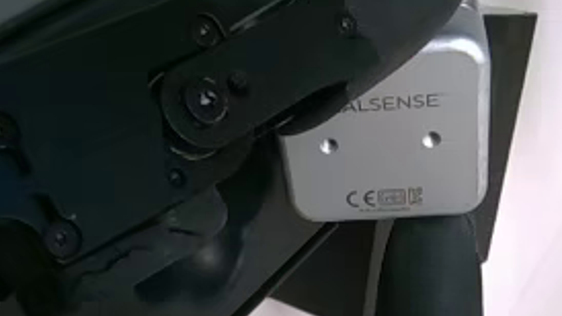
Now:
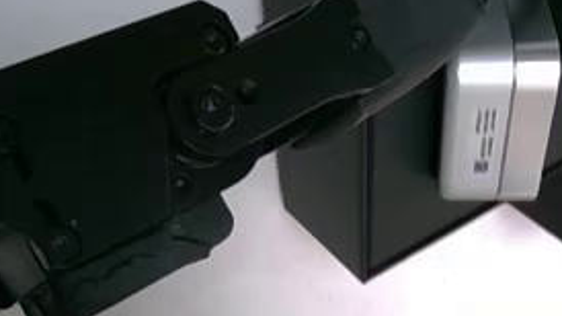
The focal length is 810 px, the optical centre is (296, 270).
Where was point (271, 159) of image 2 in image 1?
out of view
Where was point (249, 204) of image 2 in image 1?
out of view
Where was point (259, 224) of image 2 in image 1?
out of view
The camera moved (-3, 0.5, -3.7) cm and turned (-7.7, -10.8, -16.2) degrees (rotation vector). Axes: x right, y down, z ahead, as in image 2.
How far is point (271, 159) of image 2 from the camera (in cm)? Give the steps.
Same point in image 1: out of view, so can't triangulate
Estimated depth ≈ 21.8 cm
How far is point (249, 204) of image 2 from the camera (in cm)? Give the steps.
Same point in image 1: out of view, so can't triangulate
Estimated depth ≈ 22.3 cm
